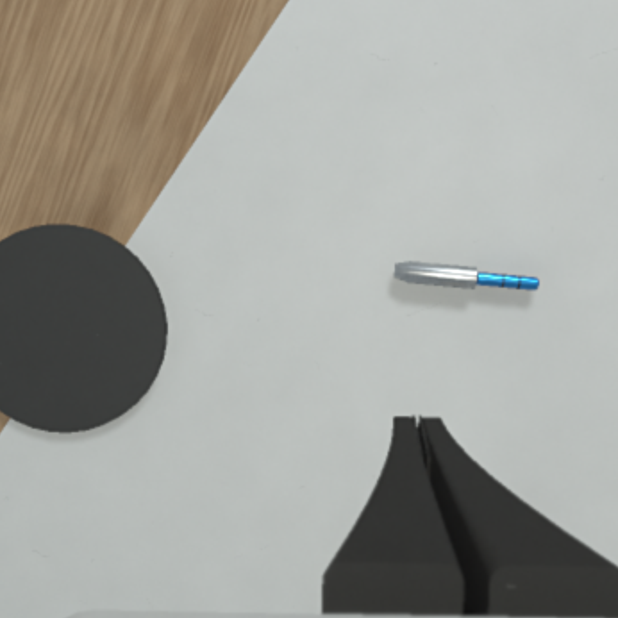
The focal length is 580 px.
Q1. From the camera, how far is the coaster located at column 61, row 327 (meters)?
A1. 0.30 meters

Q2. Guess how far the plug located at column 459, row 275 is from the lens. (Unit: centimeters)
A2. 27 centimeters

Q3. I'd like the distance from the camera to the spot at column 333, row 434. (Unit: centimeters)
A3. 29 centimeters

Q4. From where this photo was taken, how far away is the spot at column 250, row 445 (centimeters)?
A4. 30 centimeters

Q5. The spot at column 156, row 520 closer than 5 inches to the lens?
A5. no

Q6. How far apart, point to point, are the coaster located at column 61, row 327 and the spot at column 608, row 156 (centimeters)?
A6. 28 centimeters

